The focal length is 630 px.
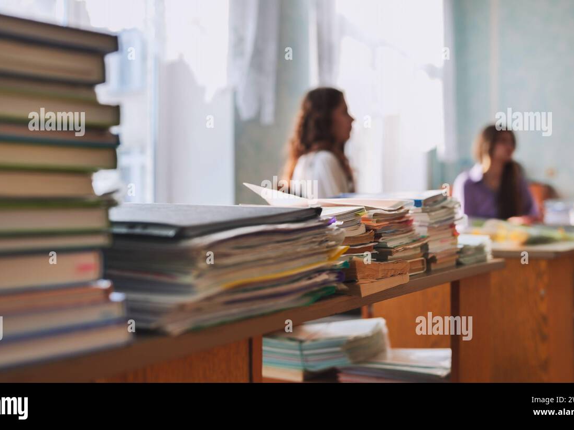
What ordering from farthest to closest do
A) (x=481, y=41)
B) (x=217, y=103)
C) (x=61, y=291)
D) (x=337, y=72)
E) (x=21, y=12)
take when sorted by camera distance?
(x=481, y=41)
(x=337, y=72)
(x=217, y=103)
(x=21, y=12)
(x=61, y=291)

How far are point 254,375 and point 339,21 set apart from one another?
3.56 metres

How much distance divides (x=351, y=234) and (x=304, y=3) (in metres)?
3.13

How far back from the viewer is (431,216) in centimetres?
115

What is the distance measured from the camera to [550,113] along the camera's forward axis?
5320 mm

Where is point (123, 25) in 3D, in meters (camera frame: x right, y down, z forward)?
(-0.61, -0.71, 2.36)

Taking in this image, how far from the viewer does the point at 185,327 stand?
0.61m

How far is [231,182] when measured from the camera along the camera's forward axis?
325cm

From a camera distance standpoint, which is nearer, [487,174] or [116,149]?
[116,149]

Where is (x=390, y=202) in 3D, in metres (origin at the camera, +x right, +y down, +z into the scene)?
(0.17, -0.02, 1.05)

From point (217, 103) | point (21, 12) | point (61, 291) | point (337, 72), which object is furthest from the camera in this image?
point (337, 72)

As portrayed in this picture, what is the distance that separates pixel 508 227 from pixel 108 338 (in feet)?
7.24

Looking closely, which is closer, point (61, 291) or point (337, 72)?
point (61, 291)

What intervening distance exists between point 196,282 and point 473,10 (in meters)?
5.77

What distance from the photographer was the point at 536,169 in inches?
211

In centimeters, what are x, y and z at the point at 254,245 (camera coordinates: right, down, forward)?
(-4, 3, 70)

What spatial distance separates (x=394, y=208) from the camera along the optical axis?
1.03 meters

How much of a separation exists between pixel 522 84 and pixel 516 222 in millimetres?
2926

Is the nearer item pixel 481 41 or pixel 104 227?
pixel 104 227

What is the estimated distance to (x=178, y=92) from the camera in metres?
3.26

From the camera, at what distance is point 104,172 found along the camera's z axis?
299 centimetres

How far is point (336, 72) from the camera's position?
3946mm

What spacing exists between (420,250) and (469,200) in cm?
282
